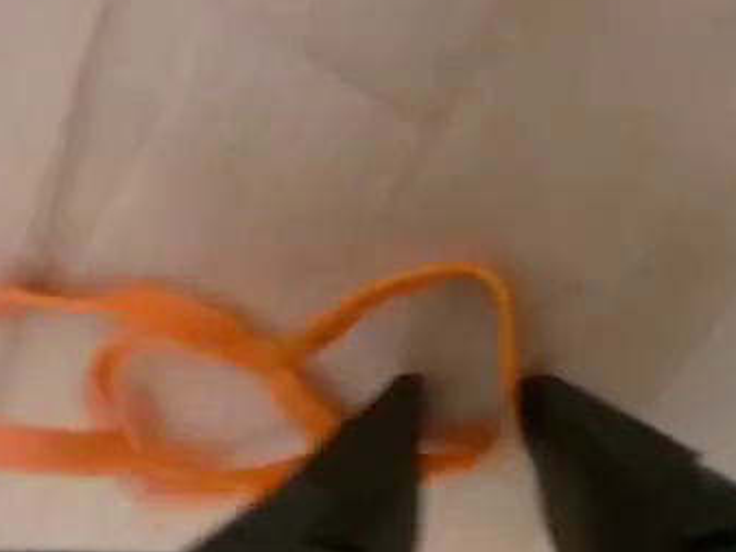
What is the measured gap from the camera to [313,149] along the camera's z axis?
0.096 meters

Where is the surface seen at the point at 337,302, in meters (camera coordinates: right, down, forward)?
(-0.004, 0.004, 0.103)

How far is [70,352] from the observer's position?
11.5cm

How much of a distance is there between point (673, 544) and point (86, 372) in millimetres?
91

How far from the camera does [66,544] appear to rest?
13.1cm

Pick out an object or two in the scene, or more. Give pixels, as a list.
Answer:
- orange rubber band (195, 387)

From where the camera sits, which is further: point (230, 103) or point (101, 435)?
point (101, 435)

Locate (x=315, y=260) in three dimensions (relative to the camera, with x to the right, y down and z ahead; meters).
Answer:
(-0.007, -0.002, 0.101)

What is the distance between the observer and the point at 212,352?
11.0cm

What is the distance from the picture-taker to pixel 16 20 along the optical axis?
0.098 m

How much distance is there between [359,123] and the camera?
0.093m

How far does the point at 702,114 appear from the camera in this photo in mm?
85

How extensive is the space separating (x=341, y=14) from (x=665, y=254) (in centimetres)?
5.2

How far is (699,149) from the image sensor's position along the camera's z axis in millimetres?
86

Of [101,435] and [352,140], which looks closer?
[352,140]

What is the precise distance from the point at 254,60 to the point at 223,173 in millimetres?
16

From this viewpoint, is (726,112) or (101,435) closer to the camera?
(726,112)

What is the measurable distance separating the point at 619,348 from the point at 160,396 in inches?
2.79
